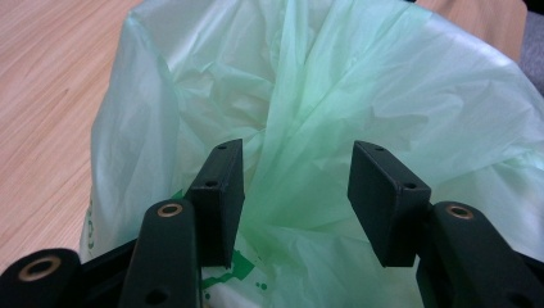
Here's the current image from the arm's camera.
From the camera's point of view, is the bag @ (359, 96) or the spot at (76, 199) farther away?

the spot at (76, 199)

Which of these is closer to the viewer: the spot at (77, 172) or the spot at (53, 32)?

the spot at (77, 172)

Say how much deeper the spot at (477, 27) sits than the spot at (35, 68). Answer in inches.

about 2.0 inches

